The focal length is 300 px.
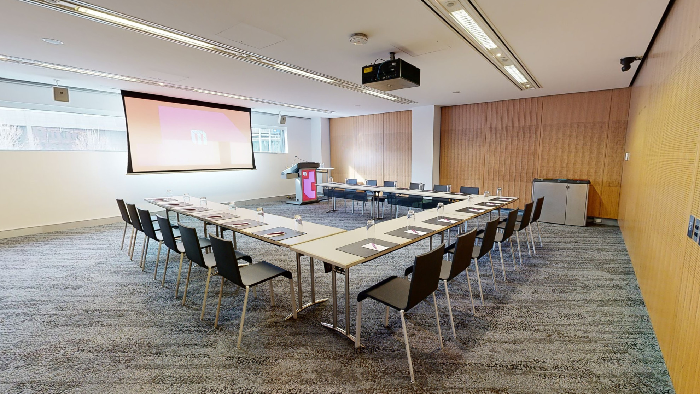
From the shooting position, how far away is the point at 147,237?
412 cm

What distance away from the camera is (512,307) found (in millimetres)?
3141

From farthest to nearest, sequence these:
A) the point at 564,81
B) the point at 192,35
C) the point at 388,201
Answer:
the point at 388,201
the point at 564,81
the point at 192,35

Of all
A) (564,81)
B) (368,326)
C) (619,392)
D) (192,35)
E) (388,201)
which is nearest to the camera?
(619,392)

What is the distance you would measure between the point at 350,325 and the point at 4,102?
7.60m

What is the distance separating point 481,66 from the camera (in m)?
4.72

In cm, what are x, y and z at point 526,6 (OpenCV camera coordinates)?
(163, -176, 280)

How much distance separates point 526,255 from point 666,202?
2356 millimetres

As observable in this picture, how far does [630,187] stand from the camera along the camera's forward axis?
15.8 feet

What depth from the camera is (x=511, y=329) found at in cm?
276

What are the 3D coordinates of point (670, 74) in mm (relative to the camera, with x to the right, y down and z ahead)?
(2993, -1148, 2838)

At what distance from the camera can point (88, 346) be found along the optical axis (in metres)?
2.57

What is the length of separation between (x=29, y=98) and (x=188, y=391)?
7.08m

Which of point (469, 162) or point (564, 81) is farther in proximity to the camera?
point (469, 162)

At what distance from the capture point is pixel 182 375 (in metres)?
2.23

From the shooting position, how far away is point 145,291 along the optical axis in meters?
3.59

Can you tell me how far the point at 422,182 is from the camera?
9.06 meters

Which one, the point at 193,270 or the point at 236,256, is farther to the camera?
the point at 193,270

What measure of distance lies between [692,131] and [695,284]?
3.48ft

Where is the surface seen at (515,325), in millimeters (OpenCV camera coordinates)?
(1540, 1189, 2816)

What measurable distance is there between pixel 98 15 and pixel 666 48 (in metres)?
5.59

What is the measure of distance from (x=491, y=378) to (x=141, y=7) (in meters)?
4.28

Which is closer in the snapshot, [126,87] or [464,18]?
[464,18]
